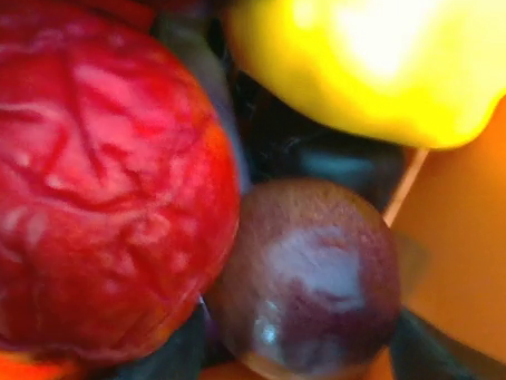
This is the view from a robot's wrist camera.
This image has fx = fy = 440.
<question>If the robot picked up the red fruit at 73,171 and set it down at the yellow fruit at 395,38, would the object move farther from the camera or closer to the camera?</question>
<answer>farther</answer>
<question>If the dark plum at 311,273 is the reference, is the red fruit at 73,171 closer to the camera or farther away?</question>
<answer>closer</answer>
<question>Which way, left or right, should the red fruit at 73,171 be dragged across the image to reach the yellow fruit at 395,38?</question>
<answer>right</answer>
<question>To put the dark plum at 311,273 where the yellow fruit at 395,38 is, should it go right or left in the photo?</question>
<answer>right</answer>
